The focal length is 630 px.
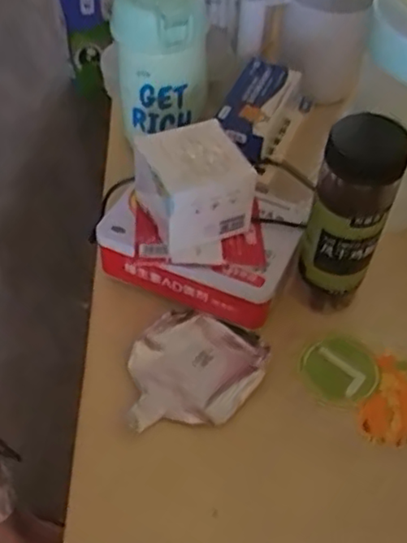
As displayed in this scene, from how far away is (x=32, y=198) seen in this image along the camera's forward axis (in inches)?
49.59

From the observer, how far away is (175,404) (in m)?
0.455

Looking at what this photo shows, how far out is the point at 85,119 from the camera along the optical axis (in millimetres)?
1324

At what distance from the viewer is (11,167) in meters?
1.322

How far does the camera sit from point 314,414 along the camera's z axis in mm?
450

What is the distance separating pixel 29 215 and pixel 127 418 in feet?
2.841

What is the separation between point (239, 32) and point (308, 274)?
282mm

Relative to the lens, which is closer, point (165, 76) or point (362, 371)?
point (362, 371)

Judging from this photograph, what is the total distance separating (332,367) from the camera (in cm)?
47.3

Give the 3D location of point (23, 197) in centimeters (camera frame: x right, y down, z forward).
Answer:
(-35.3, -14.2, 126.6)

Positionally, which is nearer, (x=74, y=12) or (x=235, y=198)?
(x=235, y=198)

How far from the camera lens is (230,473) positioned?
415 millimetres

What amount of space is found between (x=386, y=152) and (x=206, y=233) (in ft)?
0.449

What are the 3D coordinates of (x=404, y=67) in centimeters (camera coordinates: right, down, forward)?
(13.7, -13.8, 44.7)

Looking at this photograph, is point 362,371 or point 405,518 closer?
point 405,518

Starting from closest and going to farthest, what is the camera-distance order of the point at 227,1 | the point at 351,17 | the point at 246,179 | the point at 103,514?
the point at 103,514, the point at 246,179, the point at 351,17, the point at 227,1

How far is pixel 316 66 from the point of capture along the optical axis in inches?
23.66

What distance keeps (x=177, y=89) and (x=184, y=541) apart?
350 mm

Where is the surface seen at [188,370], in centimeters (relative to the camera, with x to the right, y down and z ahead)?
(-1.1, 7.5, 47.3)

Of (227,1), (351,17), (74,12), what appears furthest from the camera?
(74,12)

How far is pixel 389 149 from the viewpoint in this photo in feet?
1.345

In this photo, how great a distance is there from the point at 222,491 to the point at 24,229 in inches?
35.88

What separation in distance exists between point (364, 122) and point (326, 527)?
271 mm
